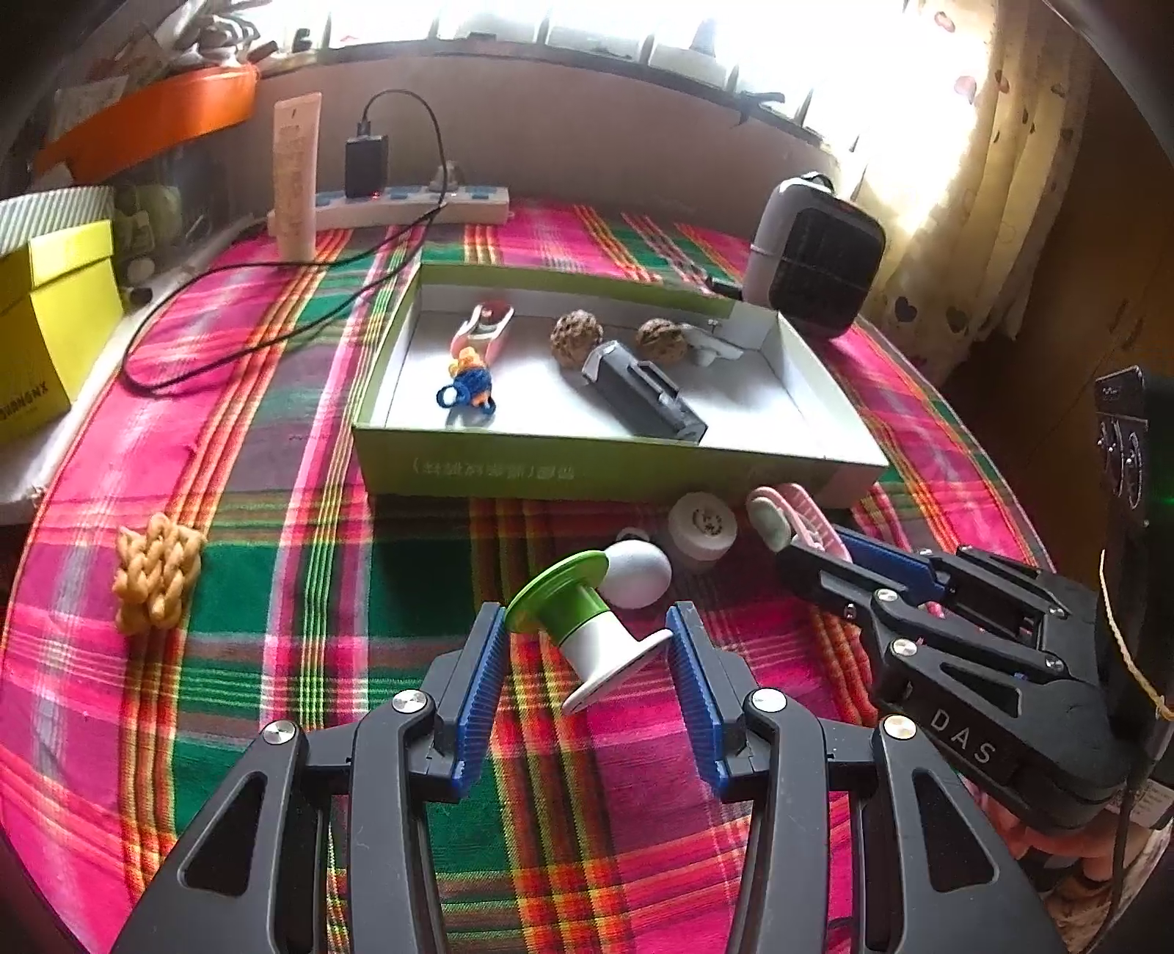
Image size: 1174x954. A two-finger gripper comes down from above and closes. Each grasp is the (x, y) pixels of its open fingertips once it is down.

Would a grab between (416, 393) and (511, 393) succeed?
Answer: Yes

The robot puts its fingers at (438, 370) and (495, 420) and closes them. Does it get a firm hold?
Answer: Yes

